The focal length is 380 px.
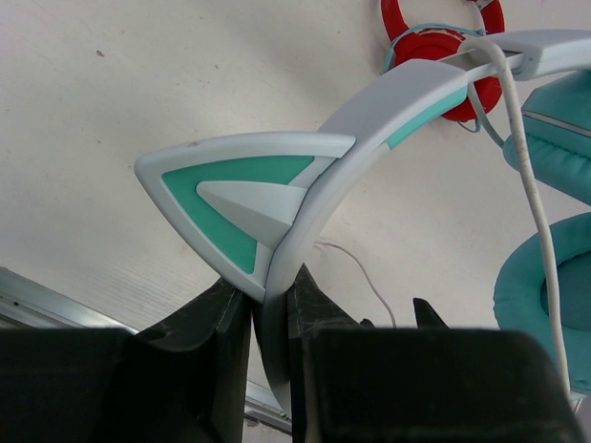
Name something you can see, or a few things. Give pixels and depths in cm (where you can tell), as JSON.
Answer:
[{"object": "teal ear cups", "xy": [586, 289], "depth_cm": 16.6}, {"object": "thin white cable", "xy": [531, 187]}, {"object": "headband", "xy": [369, 125], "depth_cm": 9.3}, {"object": "cat-ear point", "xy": [237, 198], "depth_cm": 9.3}]

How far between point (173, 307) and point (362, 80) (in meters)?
0.326

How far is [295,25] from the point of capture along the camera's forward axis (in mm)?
400

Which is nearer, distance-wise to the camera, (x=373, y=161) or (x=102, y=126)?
(x=373, y=161)

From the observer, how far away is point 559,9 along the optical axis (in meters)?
0.540

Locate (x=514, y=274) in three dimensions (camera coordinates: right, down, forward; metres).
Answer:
(0.109, 0.026, 0.188)

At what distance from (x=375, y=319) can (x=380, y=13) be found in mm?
364

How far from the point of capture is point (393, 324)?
478 mm

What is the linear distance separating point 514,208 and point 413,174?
183 millimetres

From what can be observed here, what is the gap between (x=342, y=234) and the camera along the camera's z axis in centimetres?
44.1

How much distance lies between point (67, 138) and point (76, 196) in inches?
2.05

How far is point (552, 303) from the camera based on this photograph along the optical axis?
164 mm

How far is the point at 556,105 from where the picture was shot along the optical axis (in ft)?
0.403

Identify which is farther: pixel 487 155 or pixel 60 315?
pixel 487 155

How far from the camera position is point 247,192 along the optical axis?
9.3cm

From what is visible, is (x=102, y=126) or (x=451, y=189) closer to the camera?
(x=102, y=126)

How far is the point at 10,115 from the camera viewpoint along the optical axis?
1.027ft

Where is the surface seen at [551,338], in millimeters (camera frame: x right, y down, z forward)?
(113, 52, 166)
